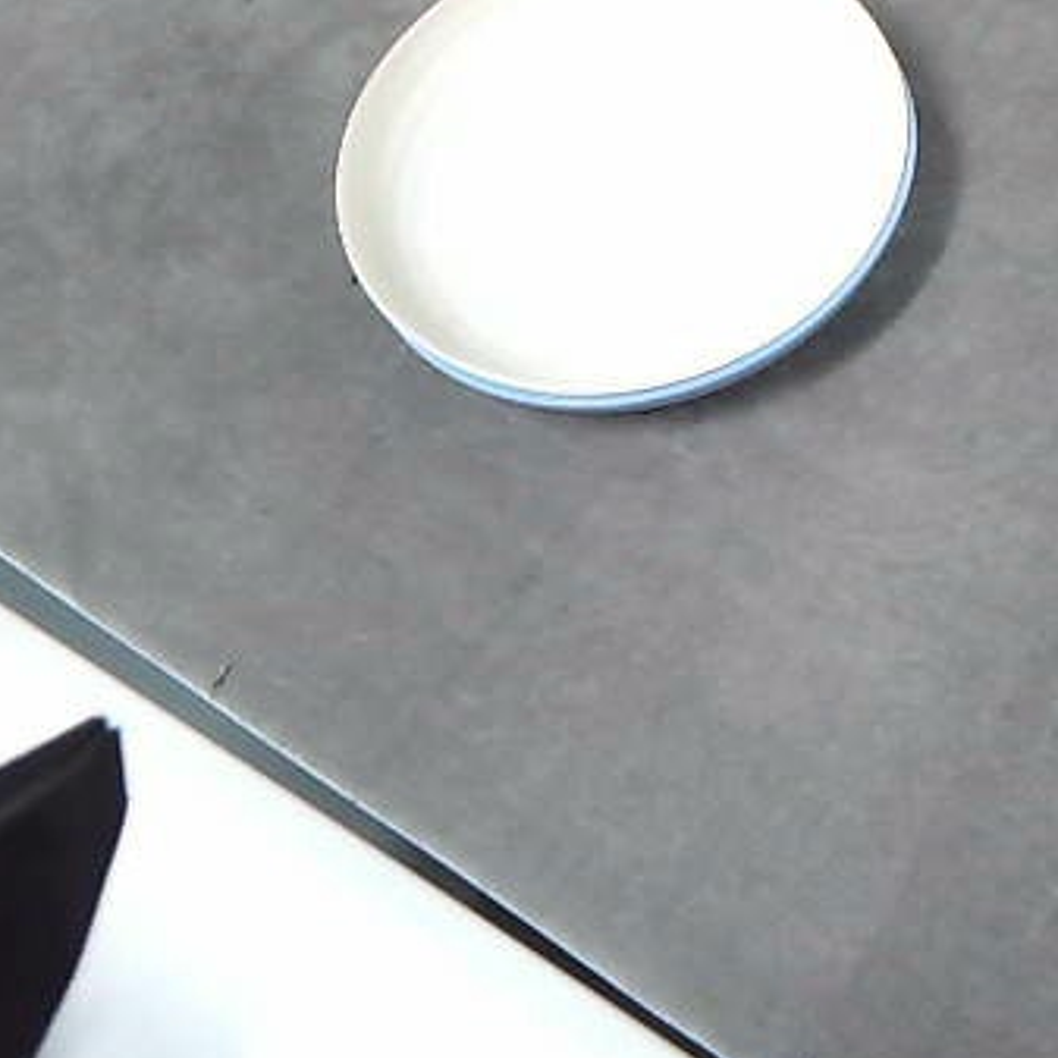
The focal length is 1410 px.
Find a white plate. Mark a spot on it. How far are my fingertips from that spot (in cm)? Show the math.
Where the fingertips would meet: pixel (655, 759), depth ~ 12.3 cm
White plate: pixel (629, 155), depth ~ 51.8 cm
Ahead = object depth - fingertip depth = 51.8 - 12.3 = 39.5 cm
Right of the fingertips ~ -0.6 cm
Down from the fingertips ~ -12.7 cm
Total distance = sqrt(ahead**2 + right**2 + down**2) = sqrt(39.5**2 + (-0.6)**2 + (-12.7)**2) = 41.5 cm
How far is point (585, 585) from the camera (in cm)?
44.7
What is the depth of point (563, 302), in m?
0.49
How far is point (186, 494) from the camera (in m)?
0.50
